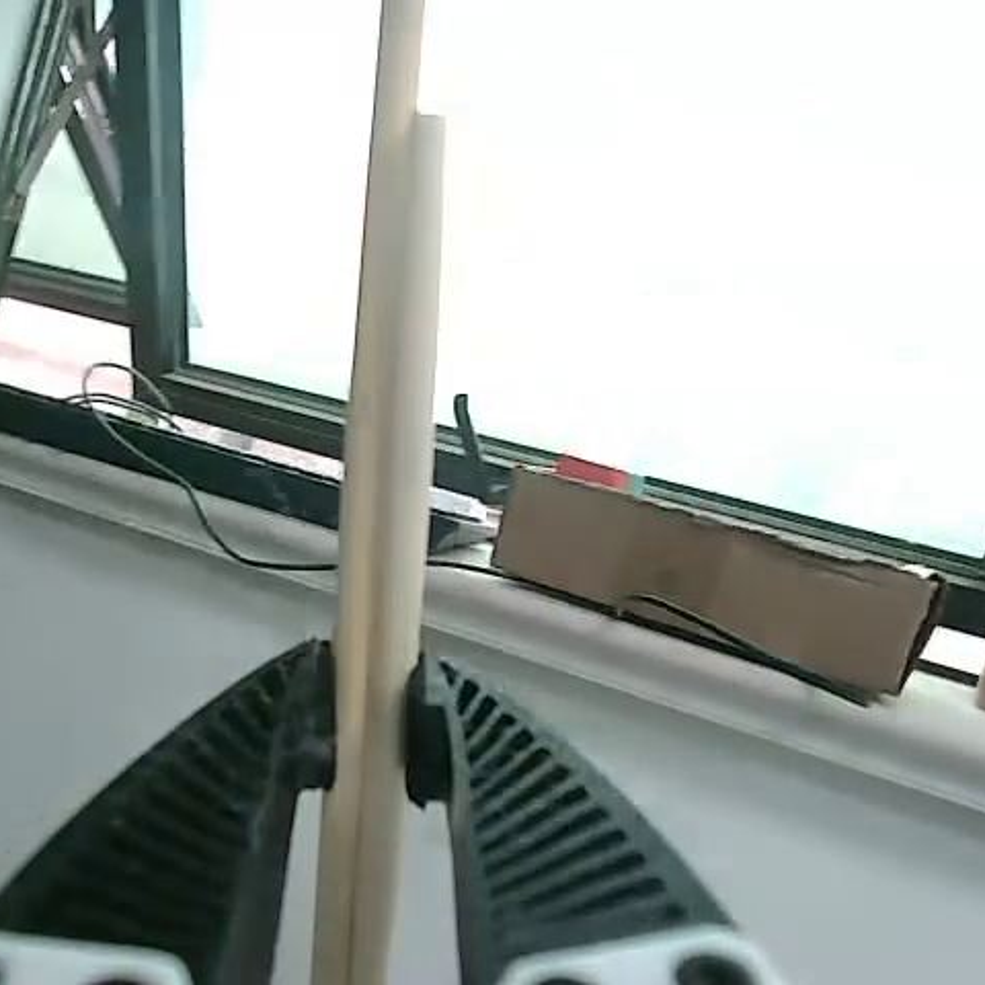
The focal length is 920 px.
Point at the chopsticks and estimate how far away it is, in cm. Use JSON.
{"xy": [388, 370], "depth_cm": 12.7}
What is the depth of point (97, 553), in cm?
52.6
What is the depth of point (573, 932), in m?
0.080
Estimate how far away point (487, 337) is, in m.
0.785
